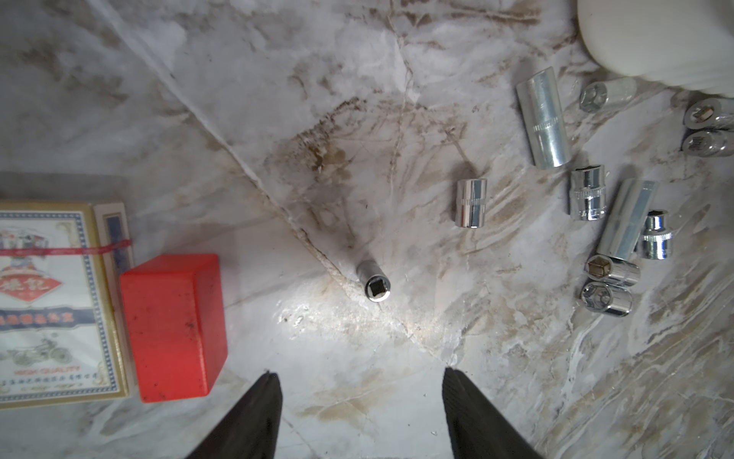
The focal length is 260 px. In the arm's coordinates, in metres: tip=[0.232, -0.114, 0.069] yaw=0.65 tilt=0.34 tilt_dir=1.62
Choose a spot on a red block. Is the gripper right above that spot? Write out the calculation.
Red block: at (172, 289)
Where the gripper would land: (343, 309)
Error right in the image ≈ -0.074 m
Error up in the image ≈ 0.028 m
Image right, in the arm's axes = (cos(yaw), sin(yaw)) = (cos(0.65), sin(0.65)) = (0.796, 0.605)
Image up, in the arm's axes = (-sin(yaw), cos(yaw)) = (-0.605, 0.796)
Move = error right × image right + error up × image up = -0.074 × (0.796, 0.605) + 0.028 × (-0.605, 0.796) = (-0.076, -0.022) m
New position = tip + move = (0.232, -0.114) + (-0.076, -0.022) = (0.156, -0.136) m
Length of the move = √((-0.076)² + (-0.022)²) = 0.079 m
Lined up (within 0.02 m)? 0.079 ≥ 0.02, so no
